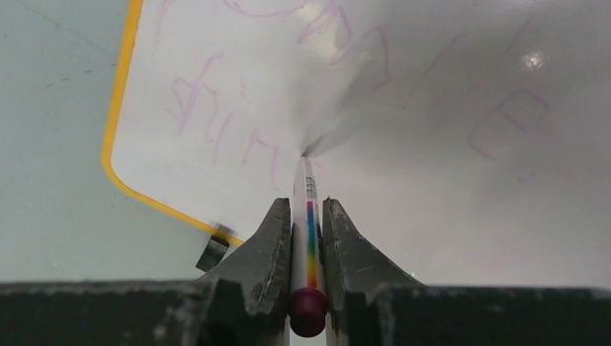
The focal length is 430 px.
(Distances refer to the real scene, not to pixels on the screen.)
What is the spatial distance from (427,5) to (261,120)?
98 millimetres

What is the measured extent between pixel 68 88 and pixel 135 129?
9.5cm

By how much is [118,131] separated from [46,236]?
0.104 m

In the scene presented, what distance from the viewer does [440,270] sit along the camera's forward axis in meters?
0.279

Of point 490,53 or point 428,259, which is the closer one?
point 490,53

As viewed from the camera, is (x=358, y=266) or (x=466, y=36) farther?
(x=466, y=36)

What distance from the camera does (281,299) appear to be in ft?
0.289

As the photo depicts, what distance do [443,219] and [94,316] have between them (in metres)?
0.239

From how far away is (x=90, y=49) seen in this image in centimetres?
29.9

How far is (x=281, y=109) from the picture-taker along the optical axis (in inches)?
8.55

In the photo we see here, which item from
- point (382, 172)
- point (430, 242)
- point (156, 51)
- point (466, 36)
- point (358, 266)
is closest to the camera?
point (358, 266)

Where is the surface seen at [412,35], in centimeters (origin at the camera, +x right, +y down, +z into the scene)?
(4.7, -6.0, 18.3)

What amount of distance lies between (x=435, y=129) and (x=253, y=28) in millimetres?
101

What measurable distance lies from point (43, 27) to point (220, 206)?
0.181 meters

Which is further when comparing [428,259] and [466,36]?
[428,259]

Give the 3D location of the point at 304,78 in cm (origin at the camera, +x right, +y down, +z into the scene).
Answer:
(-0.1, -4.6, 20.4)

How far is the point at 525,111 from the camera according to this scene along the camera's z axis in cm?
19.8

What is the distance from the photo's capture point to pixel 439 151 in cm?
22.0

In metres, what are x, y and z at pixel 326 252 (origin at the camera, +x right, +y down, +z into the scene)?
(0.005, 0.019, 0.102)

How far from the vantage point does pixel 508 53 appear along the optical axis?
0.598ft

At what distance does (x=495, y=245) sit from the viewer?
10.17 inches

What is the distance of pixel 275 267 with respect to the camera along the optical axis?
0.290 ft

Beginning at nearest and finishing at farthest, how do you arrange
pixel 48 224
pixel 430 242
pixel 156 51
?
pixel 156 51, pixel 430 242, pixel 48 224
